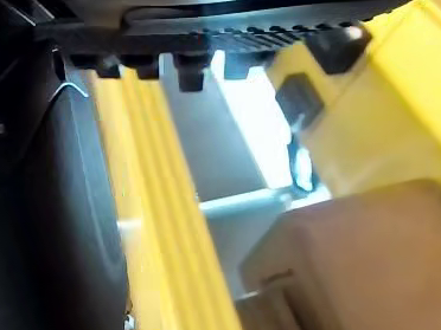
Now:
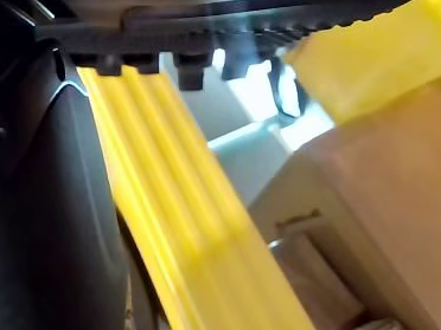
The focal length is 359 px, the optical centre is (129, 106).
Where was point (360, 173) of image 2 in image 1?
[328, 243]
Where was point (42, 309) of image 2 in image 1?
on the gripper
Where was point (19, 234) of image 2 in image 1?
on the gripper
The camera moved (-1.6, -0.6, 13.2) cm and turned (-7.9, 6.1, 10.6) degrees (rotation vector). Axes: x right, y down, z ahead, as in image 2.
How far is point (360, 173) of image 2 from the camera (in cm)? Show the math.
Same point in image 1: (328, 243)
Lens distortion: small
Corrected for the turn = (328, 243) rotated by (7.9, -6.1, -10.6) degrees = (290, 152)
Shift in x = 290 - 360 = -70 px
Pixels from centre = 290 - 129 = 161 px
Depth = (focal length * move right - pixels from centre * move ahead) / shift = (359 * (-1.6) - 161 * 13.2) / (-70) = (-574.4 - 2125.2) / (-70) = -2699.6 / (-70) = 38.6 cm
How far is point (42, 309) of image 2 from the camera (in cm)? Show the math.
Same point in image 1: it moves with the camera, so can't triangulate
Depth ≈ 6.4 cm
